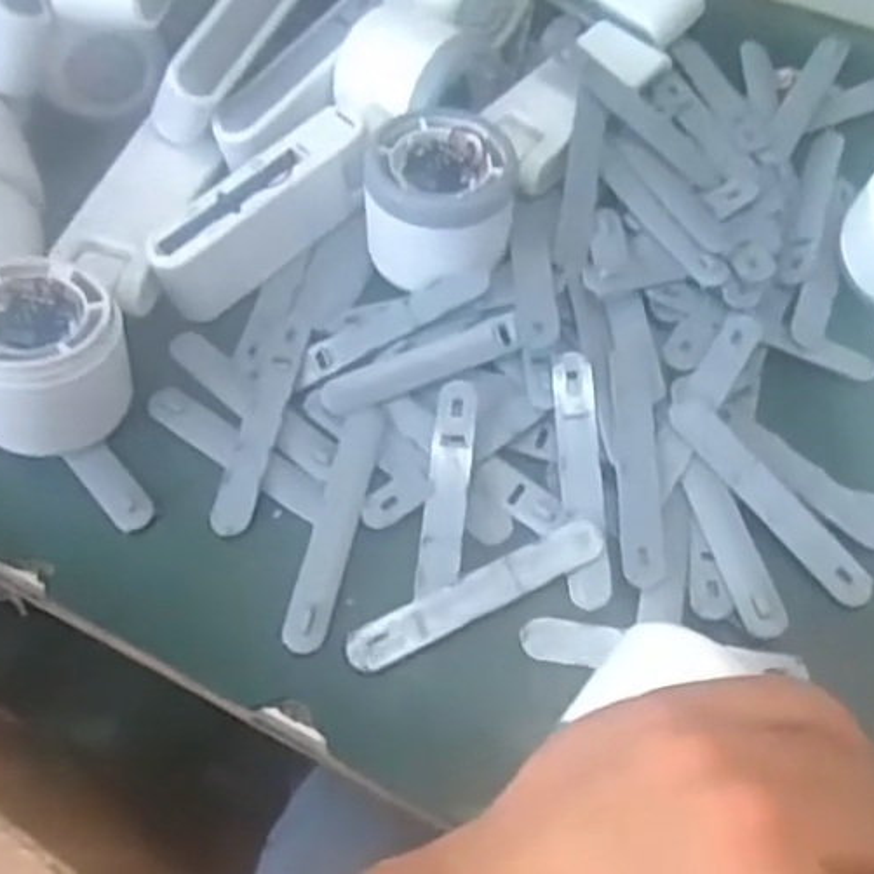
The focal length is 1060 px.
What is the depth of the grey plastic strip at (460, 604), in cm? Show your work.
Edges: (348, 661), (599, 530)
Actual size ≈ 9.8 cm
Size in pixels = √((599 − 348)² + (661 − 530)²) = 283 px
Depth = focal length × actual size ÷ size in pixels = 1060 × 9.8 ÷ 283 = 36.7 cm
